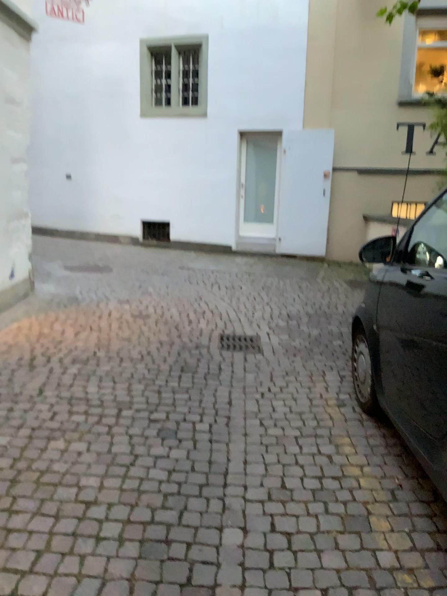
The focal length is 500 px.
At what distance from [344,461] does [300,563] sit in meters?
0.75

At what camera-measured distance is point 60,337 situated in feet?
13.6

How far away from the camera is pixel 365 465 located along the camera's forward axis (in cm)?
243

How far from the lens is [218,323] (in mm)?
4805

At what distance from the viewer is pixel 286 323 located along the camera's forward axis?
490cm

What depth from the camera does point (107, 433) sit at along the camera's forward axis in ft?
8.71

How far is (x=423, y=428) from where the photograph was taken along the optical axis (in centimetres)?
208

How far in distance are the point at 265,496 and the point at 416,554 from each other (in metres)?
0.64

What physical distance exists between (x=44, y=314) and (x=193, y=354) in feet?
5.57

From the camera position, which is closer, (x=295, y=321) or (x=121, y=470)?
(x=121, y=470)

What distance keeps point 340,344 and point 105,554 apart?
2906 mm

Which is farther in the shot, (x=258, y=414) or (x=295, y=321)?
(x=295, y=321)

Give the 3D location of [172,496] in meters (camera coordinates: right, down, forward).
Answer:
(-0.22, 0.89, 2.17)

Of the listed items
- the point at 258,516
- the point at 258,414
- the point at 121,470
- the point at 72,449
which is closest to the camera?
the point at 258,516

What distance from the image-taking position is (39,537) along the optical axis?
1873mm

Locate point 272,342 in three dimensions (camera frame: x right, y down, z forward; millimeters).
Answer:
(433, 442, 4324)

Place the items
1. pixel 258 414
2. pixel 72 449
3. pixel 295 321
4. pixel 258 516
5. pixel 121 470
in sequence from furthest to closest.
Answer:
1. pixel 295 321
2. pixel 258 414
3. pixel 72 449
4. pixel 121 470
5. pixel 258 516

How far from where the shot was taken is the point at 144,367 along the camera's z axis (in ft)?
11.8

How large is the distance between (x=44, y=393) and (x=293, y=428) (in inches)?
60.4

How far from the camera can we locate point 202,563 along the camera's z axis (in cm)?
182

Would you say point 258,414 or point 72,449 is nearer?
point 72,449

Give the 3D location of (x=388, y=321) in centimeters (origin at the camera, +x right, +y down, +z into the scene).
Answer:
(76, 14, 229)

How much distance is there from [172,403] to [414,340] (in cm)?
156
